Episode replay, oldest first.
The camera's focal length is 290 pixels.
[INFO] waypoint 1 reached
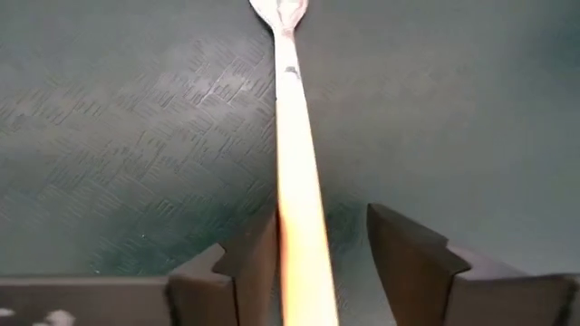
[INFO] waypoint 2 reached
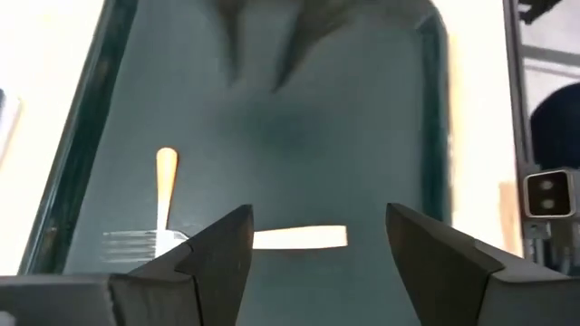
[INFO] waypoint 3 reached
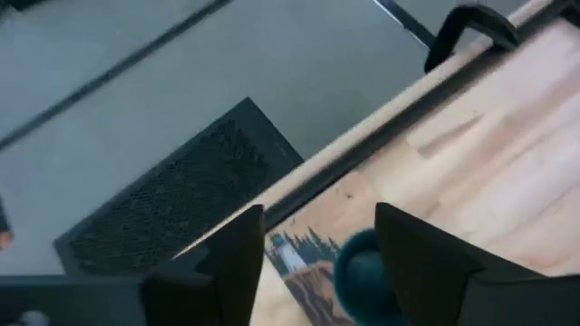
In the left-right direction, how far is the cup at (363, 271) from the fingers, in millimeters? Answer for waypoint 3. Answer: For the fingers to line up with the cup at (363, 271), the hand should shift 48 millimetres right.
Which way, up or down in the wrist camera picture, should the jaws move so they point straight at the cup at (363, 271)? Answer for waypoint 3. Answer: In the camera picture, the jaws need to travel toward the cup at (363, 271) by going down.
